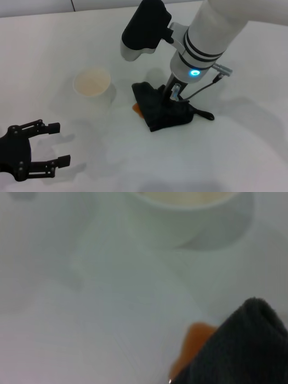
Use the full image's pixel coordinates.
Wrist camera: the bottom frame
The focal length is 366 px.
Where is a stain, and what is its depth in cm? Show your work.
Pixel: (192, 345)
Endpoints: (170, 369), (206, 323)
Span in the image = √((206 - 170)² + (369 - 323)²) = 58 px
Real span ≈ 3.6 cm
Distance from the camera = focal length · real span / span in the image = 366 · 3.6 / 58 = 22.7 cm
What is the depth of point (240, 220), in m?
0.263
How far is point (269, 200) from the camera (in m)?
0.269
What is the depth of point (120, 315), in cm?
23.4
